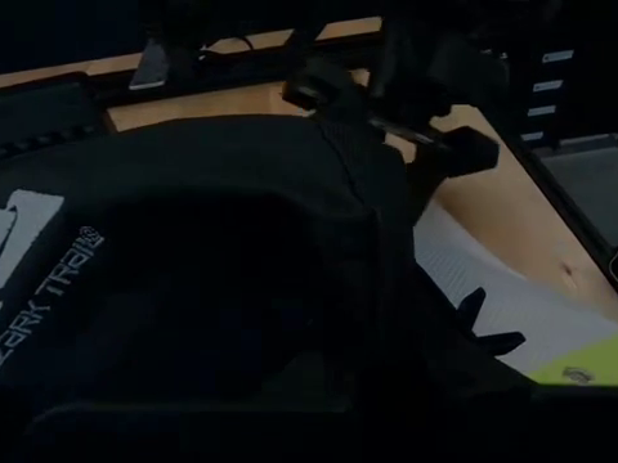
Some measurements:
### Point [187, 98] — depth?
59 centimeters.

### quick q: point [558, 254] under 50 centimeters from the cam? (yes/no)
Yes.

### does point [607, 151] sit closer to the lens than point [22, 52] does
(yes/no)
No.

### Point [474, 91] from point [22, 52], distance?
133 centimeters.

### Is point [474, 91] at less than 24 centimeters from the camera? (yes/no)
No.

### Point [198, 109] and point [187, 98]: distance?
4 centimeters.

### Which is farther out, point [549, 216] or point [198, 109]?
Point [198, 109].

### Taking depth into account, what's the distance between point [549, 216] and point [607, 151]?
176 centimeters.

